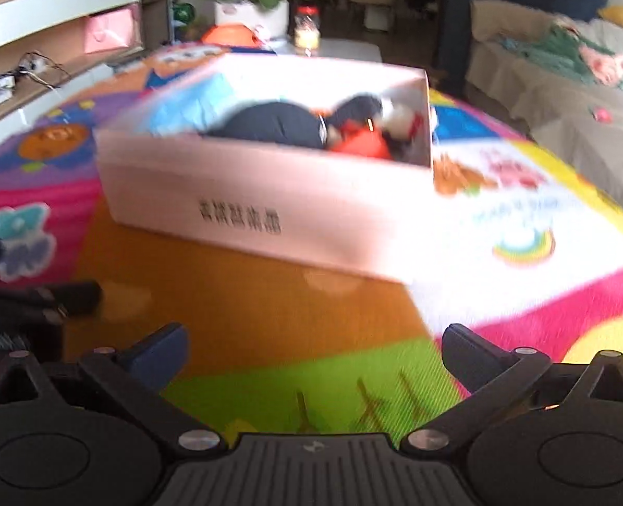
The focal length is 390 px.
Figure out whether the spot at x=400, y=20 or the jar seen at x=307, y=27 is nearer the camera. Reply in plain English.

The jar seen at x=307, y=27 sits closer.

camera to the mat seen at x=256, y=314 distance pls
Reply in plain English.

Roughly 19.3 cm.

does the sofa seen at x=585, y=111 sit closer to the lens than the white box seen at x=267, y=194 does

Nope

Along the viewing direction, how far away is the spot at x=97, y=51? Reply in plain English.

Estimated at 198.9 cm.

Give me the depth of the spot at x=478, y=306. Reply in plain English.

About 19.8 cm.

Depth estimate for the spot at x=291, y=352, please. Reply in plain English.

17.7 cm, roughly.

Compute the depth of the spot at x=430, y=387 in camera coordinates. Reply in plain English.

It's 16.2 cm away.

